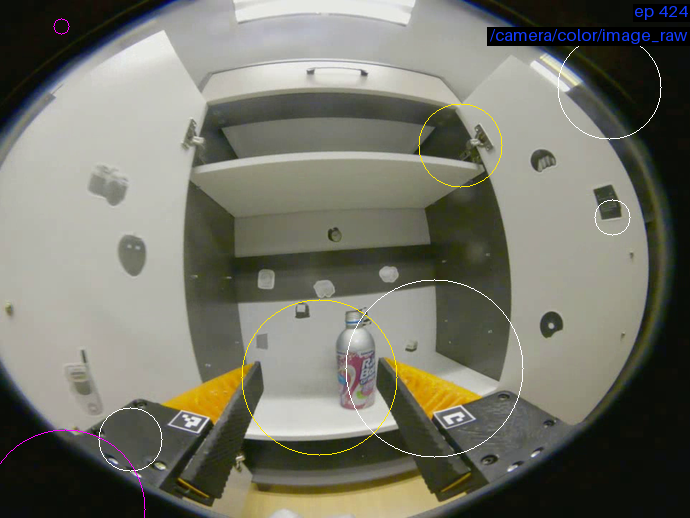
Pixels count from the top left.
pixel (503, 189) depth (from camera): 283 millimeters
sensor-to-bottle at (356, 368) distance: 306 millimeters
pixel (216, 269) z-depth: 360 millimeters
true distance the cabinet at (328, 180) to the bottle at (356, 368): 342 millimeters
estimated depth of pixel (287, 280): 493 millimeters
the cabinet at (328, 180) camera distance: 364 millimeters
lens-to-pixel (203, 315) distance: 284 millimeters
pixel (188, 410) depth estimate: 65 millimeters
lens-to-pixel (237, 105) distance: 276 millimeters
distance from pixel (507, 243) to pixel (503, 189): 96 millimeters
